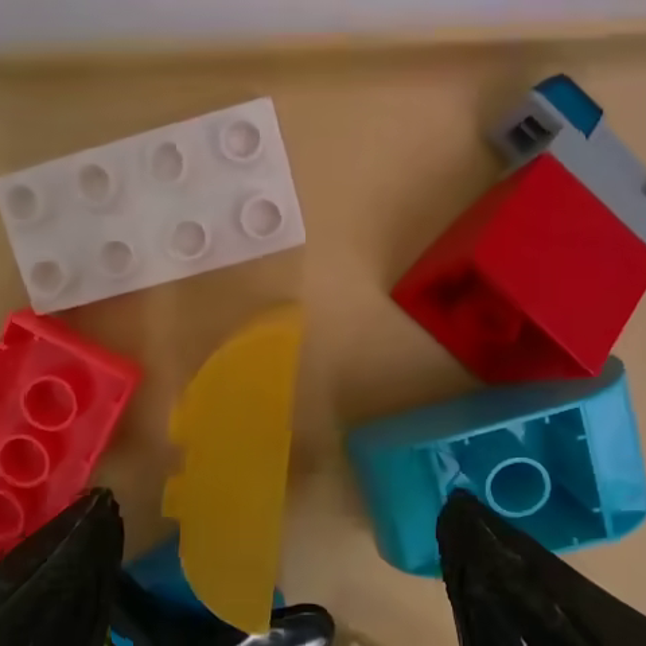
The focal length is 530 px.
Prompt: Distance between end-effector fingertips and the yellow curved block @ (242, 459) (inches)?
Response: Around 0.5 in to the yellow curved block @ (242, 459).

